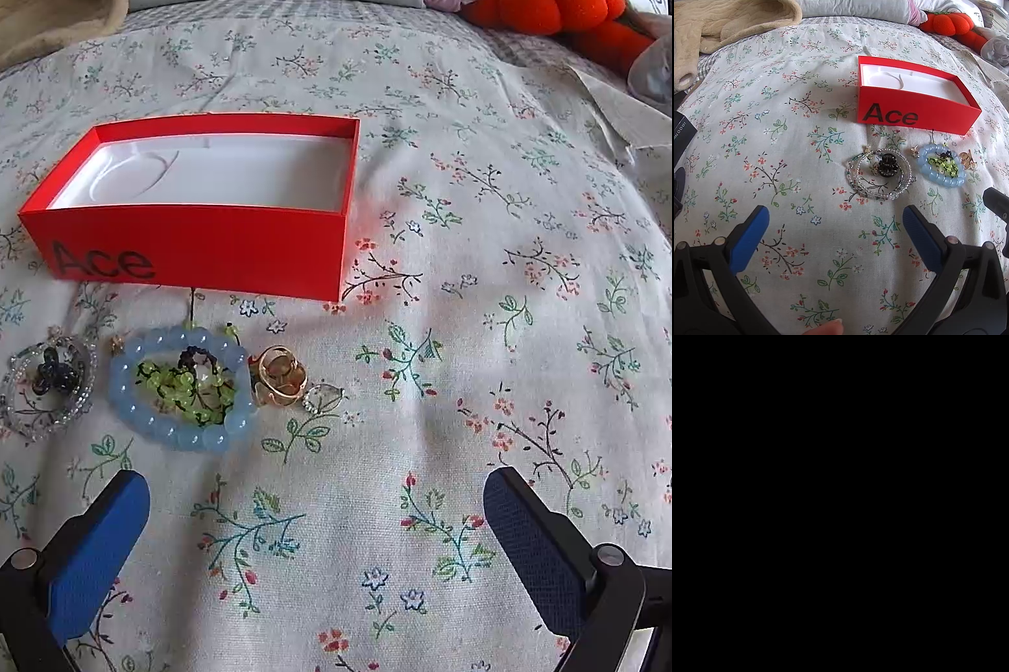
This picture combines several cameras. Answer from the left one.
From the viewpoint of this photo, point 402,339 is 19.3cm away.
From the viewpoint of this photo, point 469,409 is 17.9cm away.
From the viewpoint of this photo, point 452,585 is 13.1cm away.
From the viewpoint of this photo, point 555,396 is 18.1cm away.
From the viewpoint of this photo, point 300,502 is 14.5cm away.
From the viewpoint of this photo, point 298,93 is 34.4cm away.
